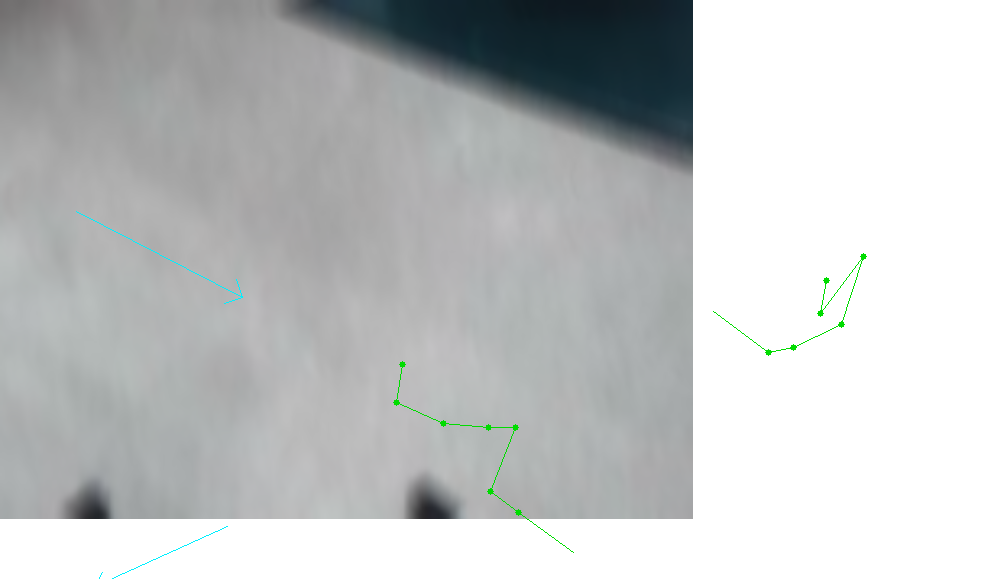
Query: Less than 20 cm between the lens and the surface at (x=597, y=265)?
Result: No.
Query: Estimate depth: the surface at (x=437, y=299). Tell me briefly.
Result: About 33.3 cm.
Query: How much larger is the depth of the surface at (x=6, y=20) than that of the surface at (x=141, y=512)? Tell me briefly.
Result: Close to 9.6 cm.
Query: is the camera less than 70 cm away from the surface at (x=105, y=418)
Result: Yes.
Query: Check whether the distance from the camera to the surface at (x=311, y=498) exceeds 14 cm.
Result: Yes.
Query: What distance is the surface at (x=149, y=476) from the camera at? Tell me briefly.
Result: 33.1 cm, roughly.
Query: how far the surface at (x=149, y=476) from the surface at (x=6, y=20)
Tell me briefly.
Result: That's roughly 19.9 cm.
